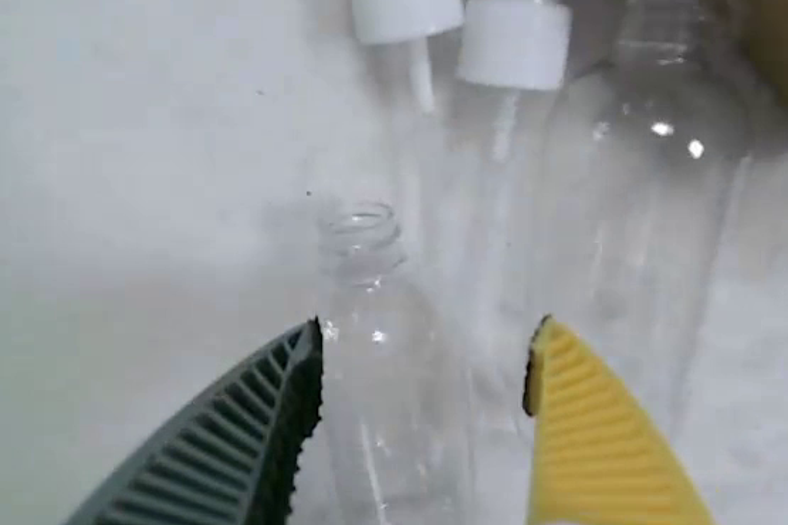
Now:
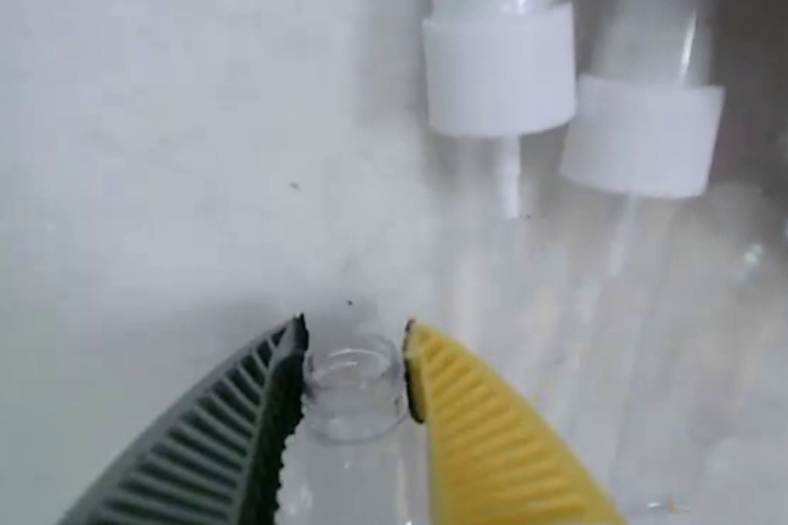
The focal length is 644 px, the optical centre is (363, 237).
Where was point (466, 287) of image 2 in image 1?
[400, 179]
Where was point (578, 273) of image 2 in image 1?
[488, 163]
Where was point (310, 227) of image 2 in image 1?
[272, 132]
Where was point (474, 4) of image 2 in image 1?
out of view
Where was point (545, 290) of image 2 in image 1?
[464, 179]
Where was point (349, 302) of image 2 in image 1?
[308, 196]
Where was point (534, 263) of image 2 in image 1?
[452, 156]
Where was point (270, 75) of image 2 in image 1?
[232, 7]
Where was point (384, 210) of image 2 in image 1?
[329, 115]
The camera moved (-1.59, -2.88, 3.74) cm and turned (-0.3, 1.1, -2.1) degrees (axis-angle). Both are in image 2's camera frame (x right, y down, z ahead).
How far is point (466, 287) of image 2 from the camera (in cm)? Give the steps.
Same point in image 1: (400, 179)
Lens distortion: small
Corrected for the turn = (400, 179) rotated by (0.3, -1.1, 2.1) degrees = (390, 177)
Parallax in y = 177 - 287 = -110 px
Pixels from centre = 177 - 237 = -60 px
Depth = (focal length * move down - pixels from centre * move ahead) / parallax = (644 * (-2.88) - (-60) * 3.74) / (-110) = (-1854.72 - (-224.4)) / (-110) = -1630.32 / (-110) = 14.8 cm
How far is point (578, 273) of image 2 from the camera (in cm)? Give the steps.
Same point in image 1: (488, 163)
Lens distortion: small
Corrected for the turn = (488, 163) rotated by (0.3, -1.1, 2.1) degrees = (478, 164)
Parallax in y = 164 - 273 = -109 px
Pixels from centre = 164 - 237 = -73 px
Depth = (focal length * move down - pixels from centre * move ahead) / parallax = (644 * (-2.88) - (-73) * 3.74) / (-109) = (-1854.72 - (-273.02)) / (-109) = -1581.7 / (-109) = 14.5 cm
